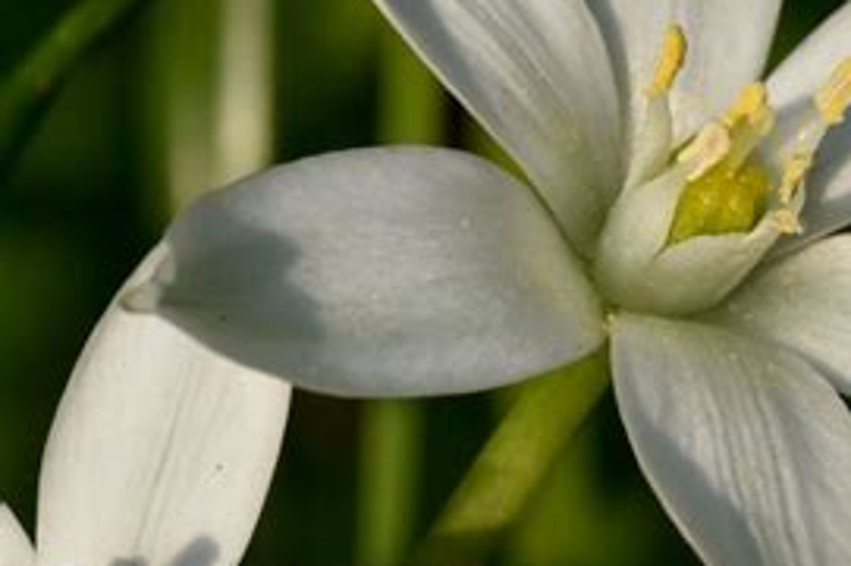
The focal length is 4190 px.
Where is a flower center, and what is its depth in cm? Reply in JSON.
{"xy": [711, 190], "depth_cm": 13.3}
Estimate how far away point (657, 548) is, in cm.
16.8
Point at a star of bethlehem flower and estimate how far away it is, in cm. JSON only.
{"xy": [733, 177], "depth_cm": 13.4}
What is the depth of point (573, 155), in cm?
13.2
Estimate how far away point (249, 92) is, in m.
0.166
